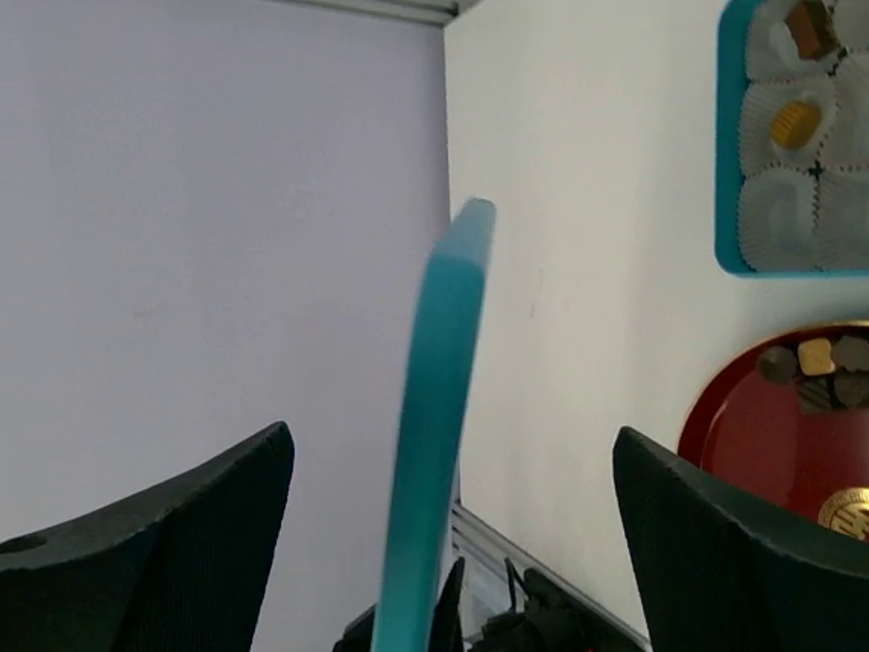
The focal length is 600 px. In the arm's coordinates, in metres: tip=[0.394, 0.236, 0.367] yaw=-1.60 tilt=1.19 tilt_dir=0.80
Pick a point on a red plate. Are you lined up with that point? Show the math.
Red plate: at (860, 470)
Spot straight below the gripper: right of the picture
Error right in the picture ≈ -0.074 m
Error up in the picture ≈ -0.099 m
Picture right, in the arm's axes = (cos(yaw), sin(yaw)) = (cos(-1.60), sin(-1.60)) = (-0.029, -1.000)
Picture up, in the arm's axes = (-sin(yaw), cos(yaw)) = (1.000, -0.029)
Move = error right * picture right + error up * picture up = -0.074 * (-0.029, -1.000) + (-0.099) * (1.000, -0.029) = (-0.097, 0.077) m
Goal = tip + move = (0.394, 0.236) + (-0.097, 0.077) = (0.297, 0.313) m
Distance to move = sqrt((-0.097)^2 + 0.077^2) = 0.124 m
Lined up (within 0.02 m)? 0.124 >= 0.02, so no
